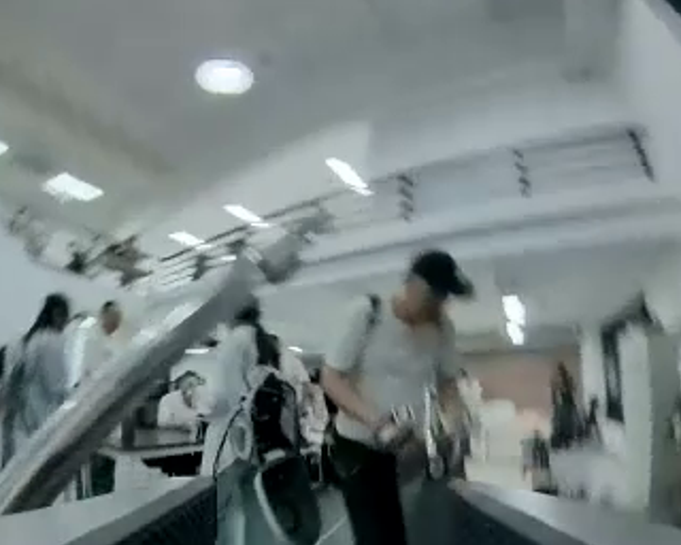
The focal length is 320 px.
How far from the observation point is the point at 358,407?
3.392 ft

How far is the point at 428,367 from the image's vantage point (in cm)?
116.5

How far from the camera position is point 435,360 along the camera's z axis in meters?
1.185

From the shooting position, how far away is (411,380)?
3.727 ft

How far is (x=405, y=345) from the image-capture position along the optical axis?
1.170 m

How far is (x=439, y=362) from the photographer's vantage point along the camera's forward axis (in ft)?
3.926
